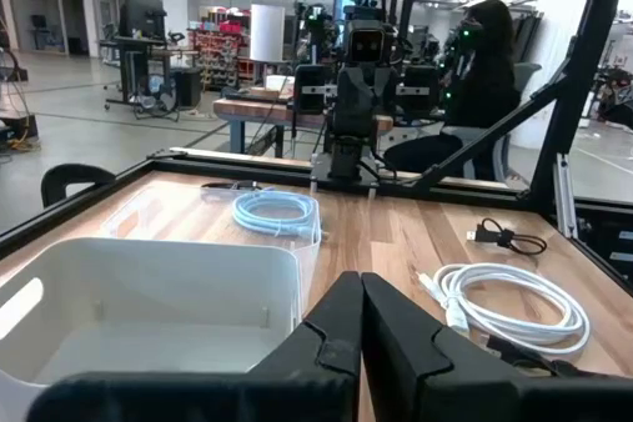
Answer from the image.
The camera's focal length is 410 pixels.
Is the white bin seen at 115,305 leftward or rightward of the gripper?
left
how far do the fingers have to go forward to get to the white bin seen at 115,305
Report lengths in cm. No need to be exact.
21 centimetres
